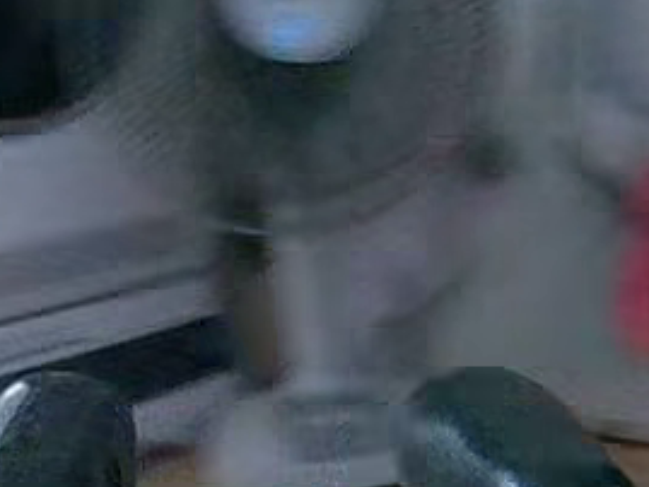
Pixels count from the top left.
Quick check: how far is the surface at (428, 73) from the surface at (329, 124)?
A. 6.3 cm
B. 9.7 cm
B
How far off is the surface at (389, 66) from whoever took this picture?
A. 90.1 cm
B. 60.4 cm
A
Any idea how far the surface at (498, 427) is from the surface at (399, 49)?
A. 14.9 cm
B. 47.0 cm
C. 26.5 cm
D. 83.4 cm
D
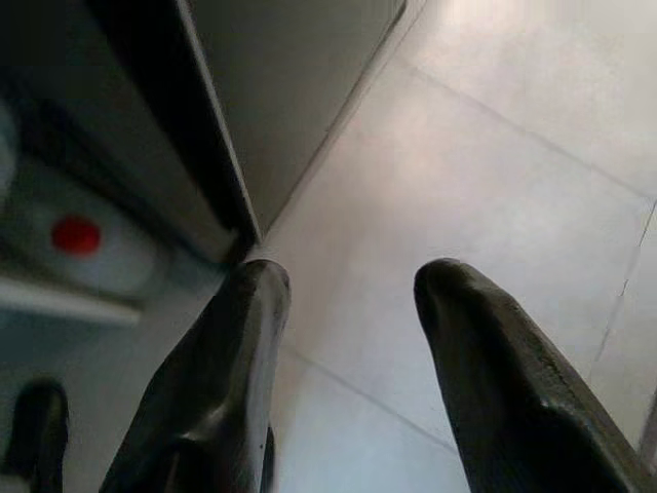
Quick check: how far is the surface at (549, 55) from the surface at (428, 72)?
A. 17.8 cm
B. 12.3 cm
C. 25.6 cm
C
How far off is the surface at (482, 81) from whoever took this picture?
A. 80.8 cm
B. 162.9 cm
A
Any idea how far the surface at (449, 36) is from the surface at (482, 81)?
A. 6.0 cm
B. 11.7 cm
B
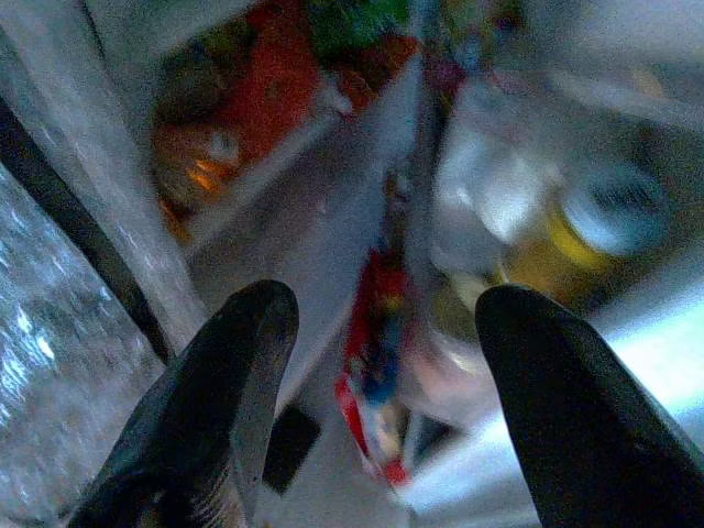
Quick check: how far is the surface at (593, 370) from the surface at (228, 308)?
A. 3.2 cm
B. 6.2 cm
B
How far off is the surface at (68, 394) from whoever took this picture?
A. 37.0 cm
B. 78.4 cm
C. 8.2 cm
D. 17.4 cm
D
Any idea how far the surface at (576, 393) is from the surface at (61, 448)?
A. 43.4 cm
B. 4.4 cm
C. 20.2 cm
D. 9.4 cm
C
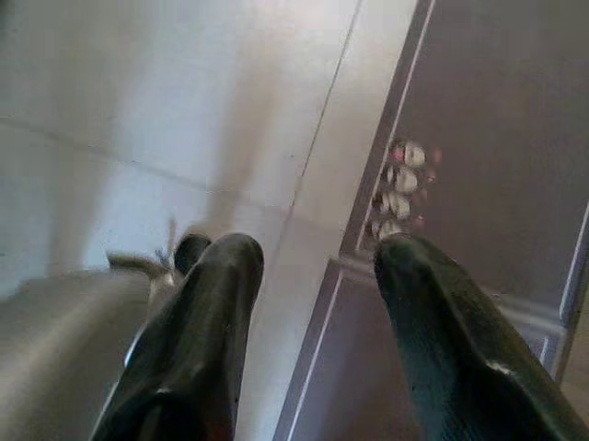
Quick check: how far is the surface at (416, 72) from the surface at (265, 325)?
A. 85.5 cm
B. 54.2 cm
B
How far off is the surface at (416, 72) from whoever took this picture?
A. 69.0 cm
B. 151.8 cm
A
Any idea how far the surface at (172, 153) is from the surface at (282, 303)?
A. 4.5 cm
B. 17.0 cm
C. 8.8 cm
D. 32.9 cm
D
